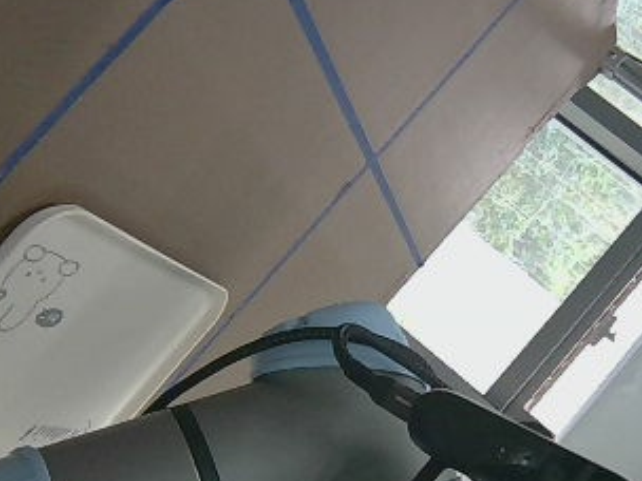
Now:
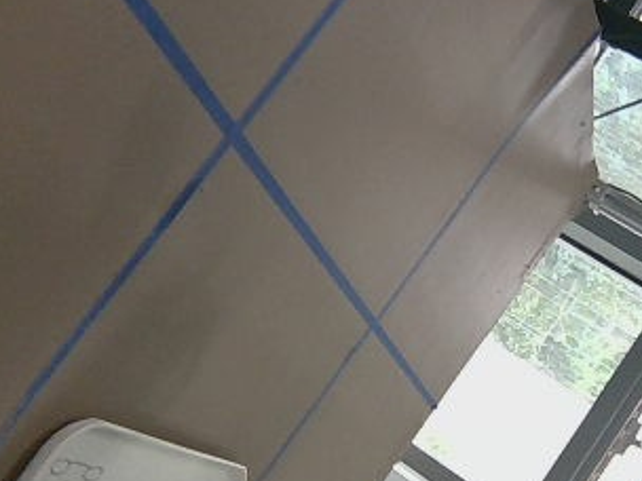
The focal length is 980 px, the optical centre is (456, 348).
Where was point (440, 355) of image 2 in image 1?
[433, 209]
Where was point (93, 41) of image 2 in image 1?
out of view
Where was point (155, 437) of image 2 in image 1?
[136, 240]
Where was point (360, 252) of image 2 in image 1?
[367, 74]
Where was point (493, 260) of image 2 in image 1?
[499, 114]
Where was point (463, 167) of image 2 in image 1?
[484, 0]
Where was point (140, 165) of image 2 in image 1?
out of view
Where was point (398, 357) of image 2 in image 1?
[391, 201]
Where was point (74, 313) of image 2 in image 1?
[63, 81]
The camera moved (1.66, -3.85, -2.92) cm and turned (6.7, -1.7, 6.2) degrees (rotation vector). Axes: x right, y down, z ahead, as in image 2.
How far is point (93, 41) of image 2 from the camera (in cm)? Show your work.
In image 1: out of view, so can't triangulate
Estimated depth ≈ 46.9 cm
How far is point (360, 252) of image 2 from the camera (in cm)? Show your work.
In image 1: (367, 74)
Lens distortion: small
Without the rotation = (367, 74) rotated by (-6.7, 1.7, -6.2) degrees = (376, 204)
Parallax in y = 204 − 252 = -48 px
Pixels from centre = 204 − 348 = -144 px
Depth = (focal length × move down − pixels from centre × move ahead) ÷ parallax = (980 × (-3.85) − (-144) × (-2.92)) ÷ (-48) = (-3773 − 420.48) ÷ (-48) = -4193.48 ÷ (-48) = 87.4 cm
